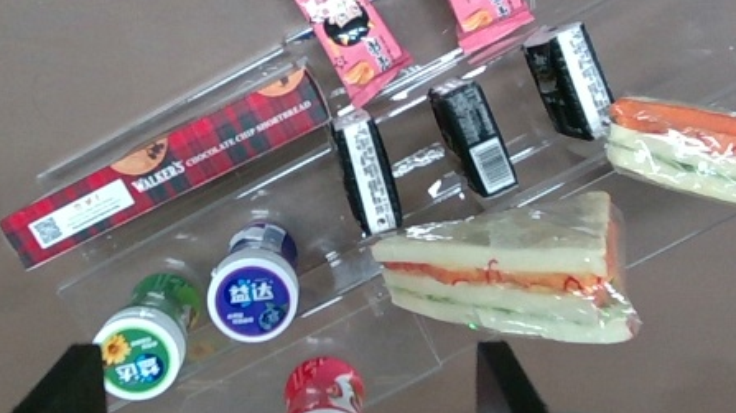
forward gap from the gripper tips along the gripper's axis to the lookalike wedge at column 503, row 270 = 17.7 centimeters
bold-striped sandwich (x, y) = column 731, row 160
